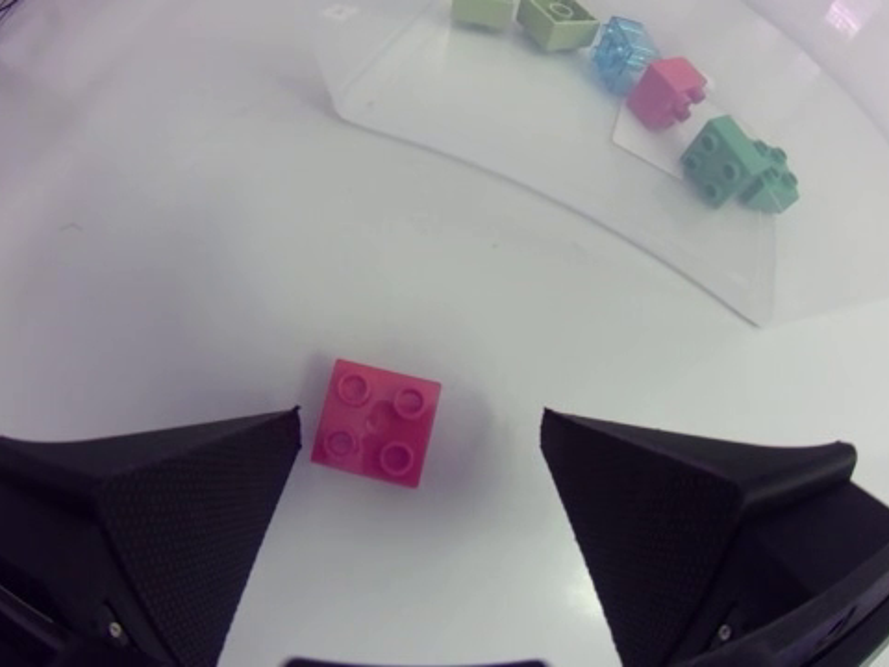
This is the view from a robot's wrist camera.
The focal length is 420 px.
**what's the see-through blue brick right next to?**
It's between a reddish-pink brick and a light green brick.

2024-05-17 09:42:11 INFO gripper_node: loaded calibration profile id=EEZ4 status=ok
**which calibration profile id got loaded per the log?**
EEZ4

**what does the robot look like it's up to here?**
picking up a toy brick

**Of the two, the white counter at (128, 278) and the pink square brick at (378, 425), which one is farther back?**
the white counter

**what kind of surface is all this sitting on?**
smooth white tabletop

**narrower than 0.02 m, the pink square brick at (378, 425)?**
no

